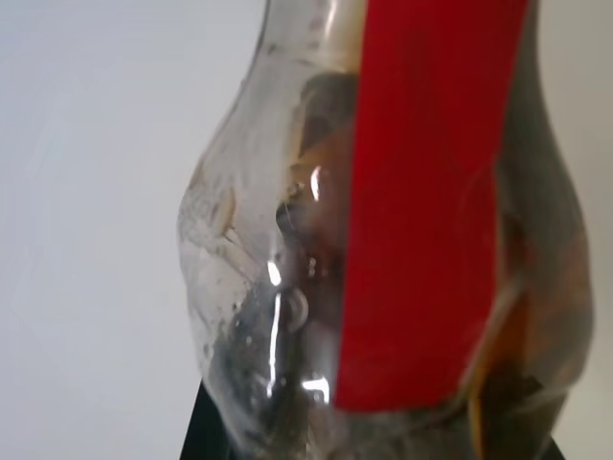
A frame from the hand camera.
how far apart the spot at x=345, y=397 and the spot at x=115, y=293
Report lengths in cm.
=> About 26.1 cm
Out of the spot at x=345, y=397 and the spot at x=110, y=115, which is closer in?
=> The spot at x=345, y=397
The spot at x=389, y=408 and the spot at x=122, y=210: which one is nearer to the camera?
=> The spot at x=389, y=408
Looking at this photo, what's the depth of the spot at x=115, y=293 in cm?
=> About 28.0 cm
